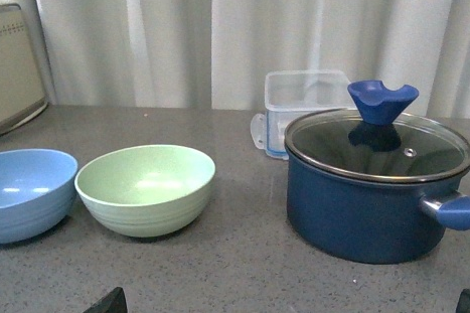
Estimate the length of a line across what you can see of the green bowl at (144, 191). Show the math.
Physical span ≈ 12.5 cm
Edges: (77, 191), (210, 191)
Span in the image = 210 - 77 = 133 px
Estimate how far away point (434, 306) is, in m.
0.32
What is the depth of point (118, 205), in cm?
33.9
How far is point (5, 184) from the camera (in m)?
0.44
